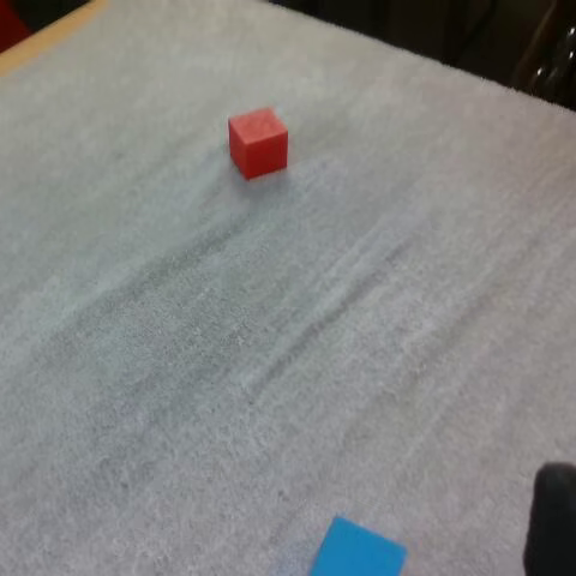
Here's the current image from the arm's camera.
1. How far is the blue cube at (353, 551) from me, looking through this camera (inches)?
12.8 in
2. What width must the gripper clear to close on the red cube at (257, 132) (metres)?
0.044 m
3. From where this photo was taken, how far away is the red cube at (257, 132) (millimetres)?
539 mm
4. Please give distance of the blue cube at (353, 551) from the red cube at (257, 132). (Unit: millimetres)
319 mm
